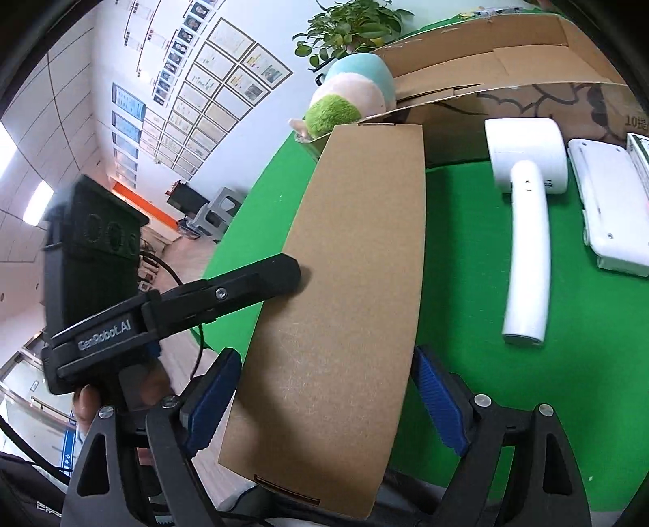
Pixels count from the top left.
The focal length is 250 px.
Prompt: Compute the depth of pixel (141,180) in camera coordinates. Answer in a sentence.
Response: I'd estimate 147.8 inches.

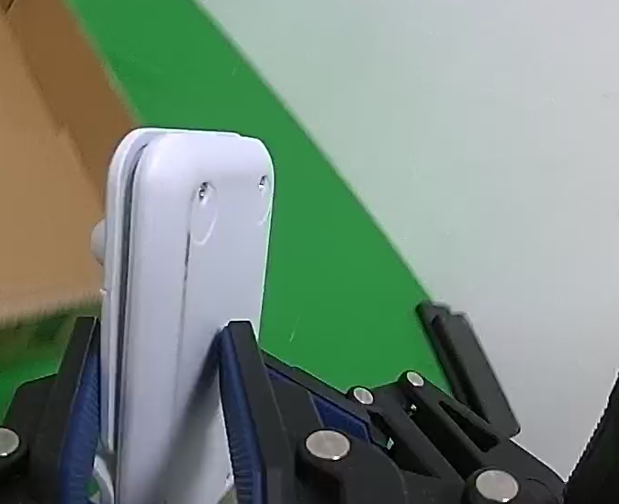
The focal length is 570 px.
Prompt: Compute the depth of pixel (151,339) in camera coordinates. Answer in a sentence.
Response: I'd estimate 4.3 inches.

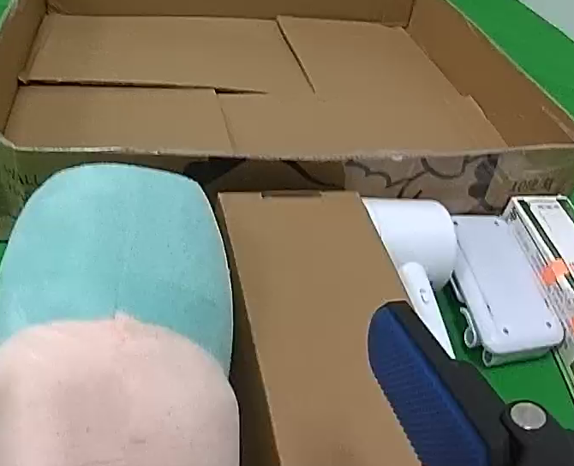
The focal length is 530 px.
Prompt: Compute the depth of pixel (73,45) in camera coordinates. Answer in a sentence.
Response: I'd estimate 17.1 inches.

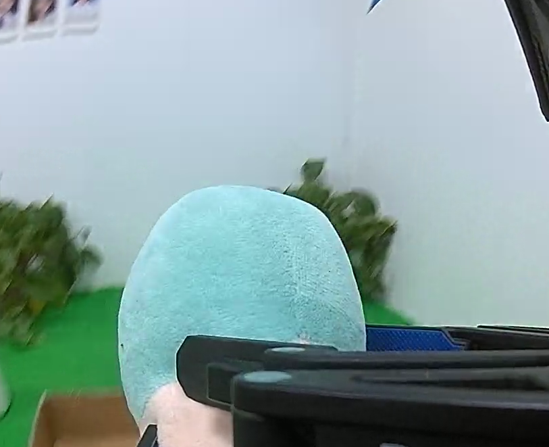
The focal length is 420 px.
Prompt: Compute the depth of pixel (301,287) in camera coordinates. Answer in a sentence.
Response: I'd estimate 4.9 inches.

